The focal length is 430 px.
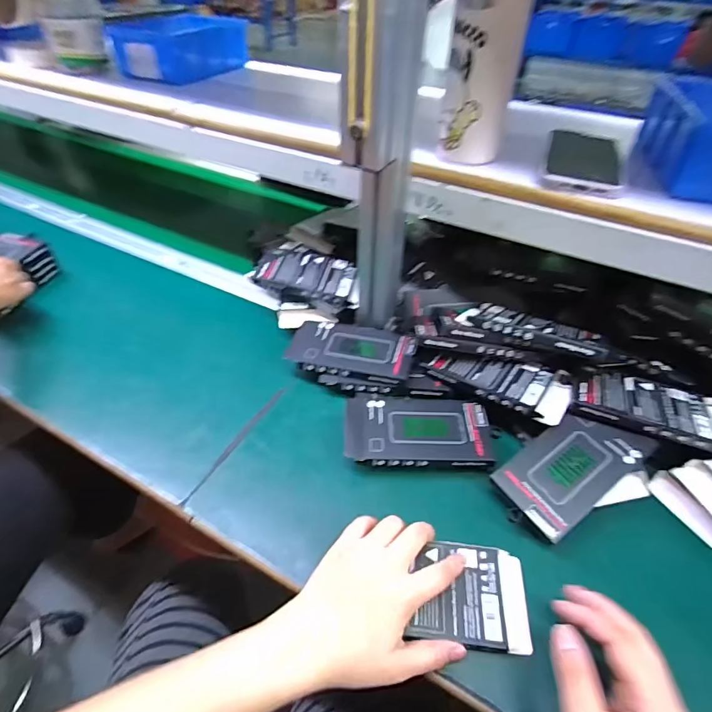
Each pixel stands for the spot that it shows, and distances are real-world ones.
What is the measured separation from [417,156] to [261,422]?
34.3 cm

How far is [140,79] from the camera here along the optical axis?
687 millimetres

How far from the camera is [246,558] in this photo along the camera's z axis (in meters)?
0.392

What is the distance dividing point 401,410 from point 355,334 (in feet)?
0.415

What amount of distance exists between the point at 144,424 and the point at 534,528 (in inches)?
16.87

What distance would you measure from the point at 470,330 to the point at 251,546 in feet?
1.035

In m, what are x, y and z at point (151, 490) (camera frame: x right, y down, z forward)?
(-0.206, 0.135, 0.436)

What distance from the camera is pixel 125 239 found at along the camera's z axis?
0.752 meters

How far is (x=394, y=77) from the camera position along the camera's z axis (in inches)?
14.05

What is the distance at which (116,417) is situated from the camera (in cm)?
50.7

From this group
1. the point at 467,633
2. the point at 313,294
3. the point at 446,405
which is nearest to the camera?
the point at 467,633

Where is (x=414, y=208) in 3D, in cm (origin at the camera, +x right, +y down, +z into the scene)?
(6.4, -16.2, 47.6)

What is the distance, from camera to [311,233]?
0.671 meters

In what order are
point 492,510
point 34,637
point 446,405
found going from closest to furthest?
point 492,510, point 446,405, point 34,637

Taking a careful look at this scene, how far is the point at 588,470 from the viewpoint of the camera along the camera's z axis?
1.363 feet

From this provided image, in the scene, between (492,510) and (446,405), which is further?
(446,405)

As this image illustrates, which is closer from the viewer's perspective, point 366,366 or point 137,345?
point 366,366

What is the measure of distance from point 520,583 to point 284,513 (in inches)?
8.81

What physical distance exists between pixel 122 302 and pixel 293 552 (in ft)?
1.492

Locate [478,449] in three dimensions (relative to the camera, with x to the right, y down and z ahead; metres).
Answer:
(0.126, 0.096, 0.445)

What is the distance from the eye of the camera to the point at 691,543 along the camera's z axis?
0.413 metres

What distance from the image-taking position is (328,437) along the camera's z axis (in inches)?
18.64
